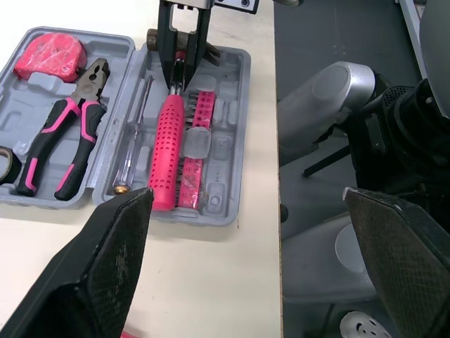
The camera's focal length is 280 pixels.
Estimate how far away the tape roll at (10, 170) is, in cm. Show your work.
True size ≈ 2.9 cm
Edge pixels: (10, 149), (10, 182)
Size in pixels = 182 − 149 = 33 px
Depth = focal length × true size / size in pixels = 280 × 2.9 / 33 = 24.6 cm
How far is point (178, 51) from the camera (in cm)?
25.8
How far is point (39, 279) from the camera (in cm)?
5.8
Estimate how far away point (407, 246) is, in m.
0.068
